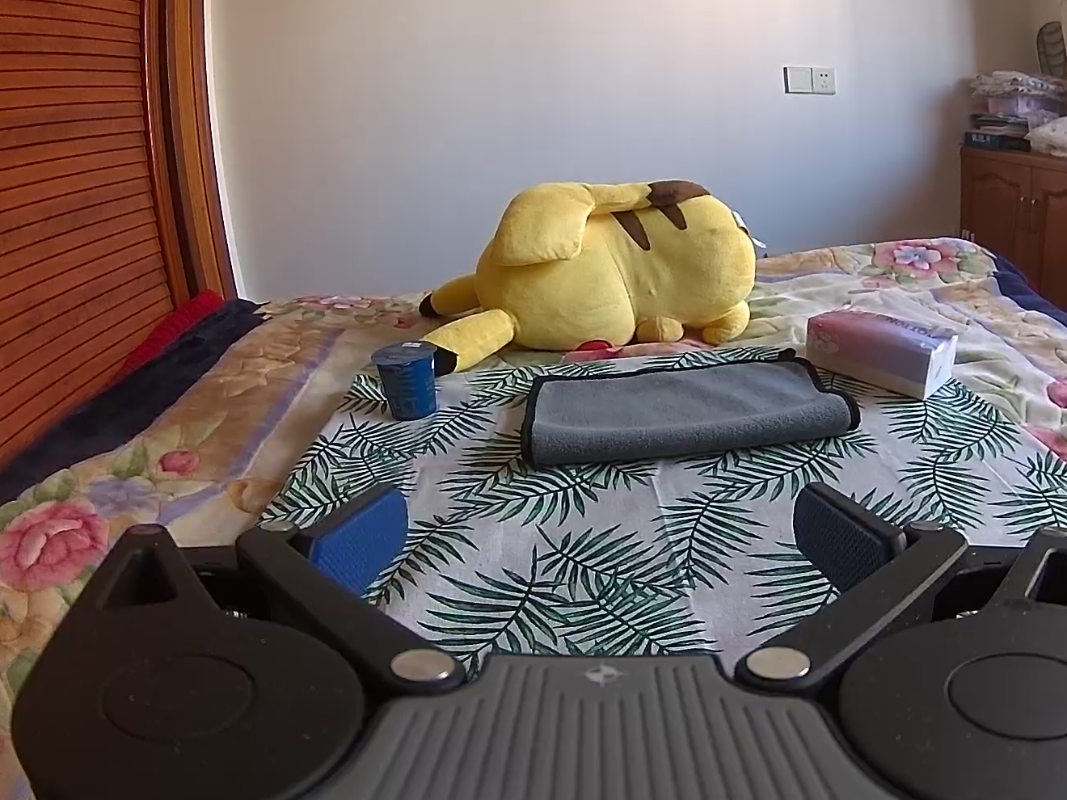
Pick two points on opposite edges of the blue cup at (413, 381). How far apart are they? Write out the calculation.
Actual size ≈ 5.3 cm
Opposite edges: (381, 381), (434, 381)
Size in pixels = 434 − 381 = 53 px
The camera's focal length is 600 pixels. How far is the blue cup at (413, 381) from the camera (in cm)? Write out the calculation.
Distance from the camera = focal length × actual size / size in pixels = 600 × 5.3 / 53 = 60.0 cm
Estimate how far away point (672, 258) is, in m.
0.783
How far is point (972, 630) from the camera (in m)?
0.060
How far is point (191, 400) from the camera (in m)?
0.594
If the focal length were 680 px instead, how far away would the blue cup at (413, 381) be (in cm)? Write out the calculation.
Distance from the camera = focal length × actual size / size in pixels = 680 × 5.3 / 53 = 68.0 cm
